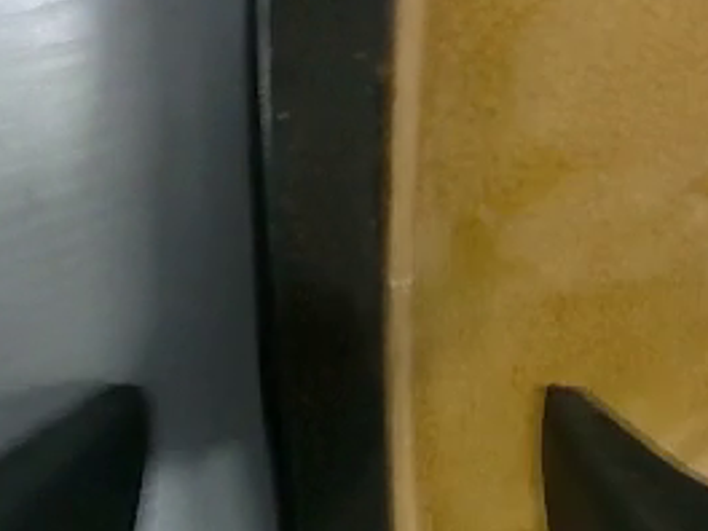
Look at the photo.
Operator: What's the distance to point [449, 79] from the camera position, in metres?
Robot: 0.152 m
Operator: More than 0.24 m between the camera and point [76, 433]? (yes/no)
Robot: no
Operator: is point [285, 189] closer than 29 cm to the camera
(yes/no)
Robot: yes
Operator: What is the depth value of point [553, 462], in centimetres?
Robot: 13.0 cm
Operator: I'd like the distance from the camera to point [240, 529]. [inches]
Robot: 6.9 in
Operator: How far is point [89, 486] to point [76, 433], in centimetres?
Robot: 0.7 cm
